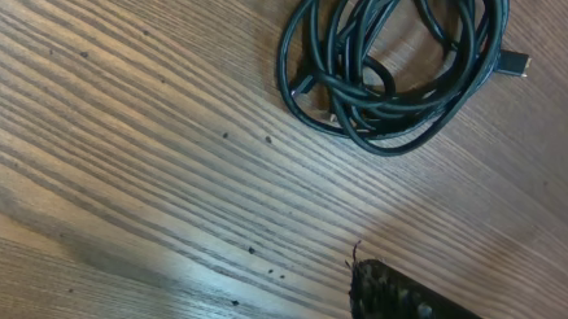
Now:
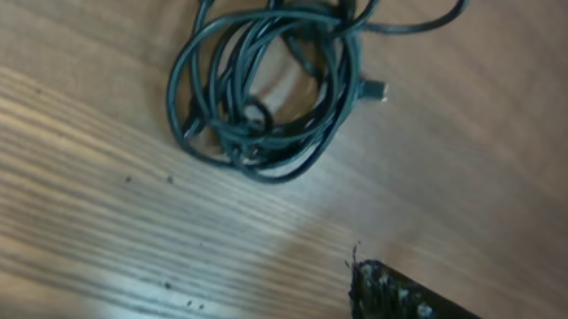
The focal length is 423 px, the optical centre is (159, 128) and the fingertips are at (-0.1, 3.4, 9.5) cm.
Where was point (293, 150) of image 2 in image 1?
[407, 122]
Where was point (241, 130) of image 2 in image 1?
[358, 90]
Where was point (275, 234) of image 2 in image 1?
[371, 211]
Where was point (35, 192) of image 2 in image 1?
[132, 138]
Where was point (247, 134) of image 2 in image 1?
[363, 95]
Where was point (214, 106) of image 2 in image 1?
[330, 63]
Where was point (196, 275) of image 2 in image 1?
[281, 243]
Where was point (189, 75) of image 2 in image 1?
[305, 29]
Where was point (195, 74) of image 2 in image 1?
[312, 27]
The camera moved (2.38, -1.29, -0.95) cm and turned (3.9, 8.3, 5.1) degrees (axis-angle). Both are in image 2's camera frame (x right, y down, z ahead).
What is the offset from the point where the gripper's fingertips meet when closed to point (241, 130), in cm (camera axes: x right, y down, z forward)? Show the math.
Match in image 1: (358, 90)
Lens distortion: small
Corrected for the turn = (358, 90) rotated by (-3.9, -8.3, -5.1) degrees = (284, 106)
Parallax in x = 284 - 241 = 43 px
Pixels from centre = 284 - 159 = 125 px
Depth = (focal length * move right - pixels from centre * move ahead) / parallax = (423 * 2.38 - 125 * (-0.95)) / 43 = (1006.74 - (-118.75)) / 43 = 1125.49 / 43 = 26.2 cm
Right of the camera = (x - centre x) * depth / focal length = (241 - 159) * 26.2 / 423 = 5.1 cm
Down from the camera = (y - centre y) * depth / focal length = (130 - 128) * 26.2 / 423 = 0.1 cm
Offset = (right, down, depth) - fingertips = (5.1, 0.1, 26.2) - (-0.1, 3.4, 9.5) = (5.2, -3.3, 16.7) cm
Between the fingers? no
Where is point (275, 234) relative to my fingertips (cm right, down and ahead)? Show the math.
Match in image 1: (371, 211)
Lens distortion: small
Corrected for the turn = (371, 211) rotated by (-3.9, -8.3, -5.1) degrees = (309, 220)
Parallax in x = 309 - 275 = 34 px
Pixels from centre = 309 - 159 = 150 px
Depth = (focal length * move right - pixels from centre * move ahead) / parallax = (423 * 2.38 - 150 * (-0.95)) / 34 = (1006.74 - (-142.5)) / 34 = 1149.24 / 34 = 33.8 cm
Right of the camera = (x - centre x) * depth / focal length = (275 - 159) * 33.8 / 423 = 9.3 cm
Down from the camera = (y - centre y) * depth / focal length = (234 - 128) * 33.8 / 423 = 8.5 cm
Offset = (right, down, depth) - fingertips = (9.3, 8.5, 33.8) - (-0.1, 3.4, 9.5) = (9.4, 5.1, 24.3) cm
Between the fingers? no
